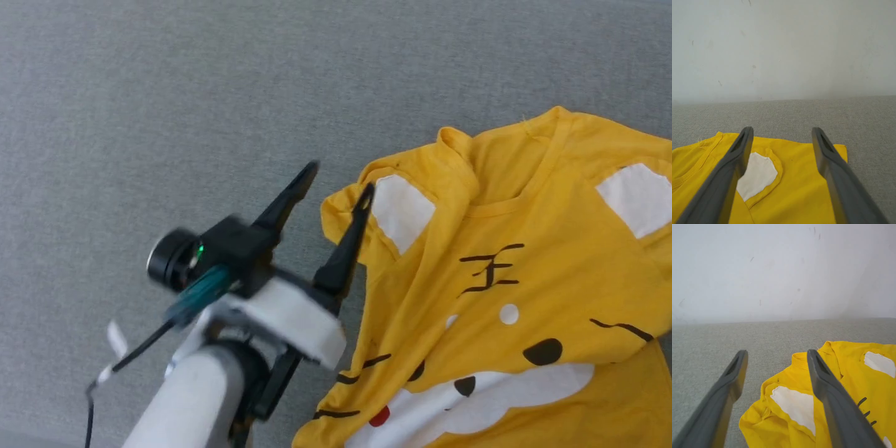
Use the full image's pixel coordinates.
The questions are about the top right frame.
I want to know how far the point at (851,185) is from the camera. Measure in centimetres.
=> I'd say 6.7 centimetres.
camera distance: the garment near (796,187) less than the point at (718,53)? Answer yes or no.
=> Yes
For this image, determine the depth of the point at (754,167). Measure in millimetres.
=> 215 millimetres from the camera.
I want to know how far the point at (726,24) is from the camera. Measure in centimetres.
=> Maybe 35.3 centimetres.
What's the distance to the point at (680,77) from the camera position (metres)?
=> I'd say 0.466 metres.
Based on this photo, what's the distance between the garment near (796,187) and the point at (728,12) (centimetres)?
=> 37.4 centimetres
